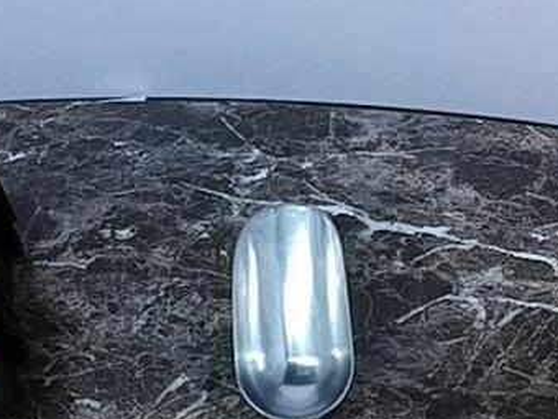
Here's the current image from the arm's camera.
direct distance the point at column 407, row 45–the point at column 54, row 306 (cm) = 35.6
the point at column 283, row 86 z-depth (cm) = 52.2
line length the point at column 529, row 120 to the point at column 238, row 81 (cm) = 28.0
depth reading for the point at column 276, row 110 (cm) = 48.6
